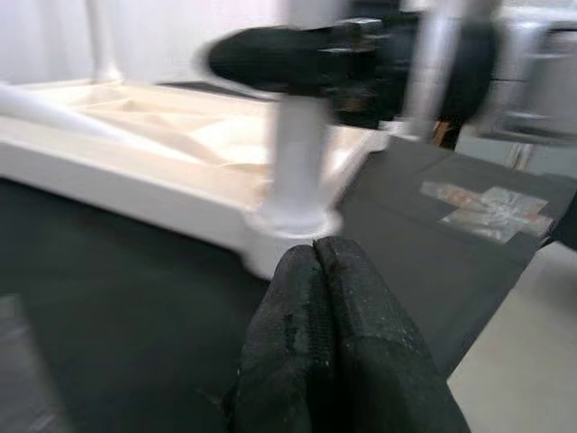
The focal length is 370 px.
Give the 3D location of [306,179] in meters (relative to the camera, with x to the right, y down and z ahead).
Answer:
(0.010, -0.023, 0.227)

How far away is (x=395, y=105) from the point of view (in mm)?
173

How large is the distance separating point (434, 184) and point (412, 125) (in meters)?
0.309

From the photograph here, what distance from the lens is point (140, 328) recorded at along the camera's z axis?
209mm

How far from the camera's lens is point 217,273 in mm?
256

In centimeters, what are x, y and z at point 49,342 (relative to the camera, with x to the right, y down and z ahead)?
(-13.1, 6.8, 19.6)

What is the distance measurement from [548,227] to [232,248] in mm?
329

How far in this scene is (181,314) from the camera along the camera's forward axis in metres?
0.221

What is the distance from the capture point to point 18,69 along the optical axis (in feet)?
2.071

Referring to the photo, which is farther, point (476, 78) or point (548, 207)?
point (548, 207)

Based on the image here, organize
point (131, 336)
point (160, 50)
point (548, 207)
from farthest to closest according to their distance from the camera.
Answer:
point (160, 50) > point (548, 207) > point (131, 336)

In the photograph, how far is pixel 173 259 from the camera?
0.876 ft

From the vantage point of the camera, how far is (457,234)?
0.348 meters

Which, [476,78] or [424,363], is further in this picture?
[476,78]

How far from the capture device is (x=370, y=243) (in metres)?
0.320

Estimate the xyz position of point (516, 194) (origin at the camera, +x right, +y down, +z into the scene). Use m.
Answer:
(0.282, -0.027, 0.454)

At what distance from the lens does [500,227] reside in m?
0.368

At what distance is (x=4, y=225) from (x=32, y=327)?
13.3 cm

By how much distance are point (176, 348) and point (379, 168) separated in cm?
37.8

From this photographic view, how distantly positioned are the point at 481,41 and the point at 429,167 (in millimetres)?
380

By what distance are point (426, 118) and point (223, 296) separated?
160 mm

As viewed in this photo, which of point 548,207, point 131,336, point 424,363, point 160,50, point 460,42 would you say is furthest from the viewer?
point 160,50

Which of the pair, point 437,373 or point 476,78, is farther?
point 476,78
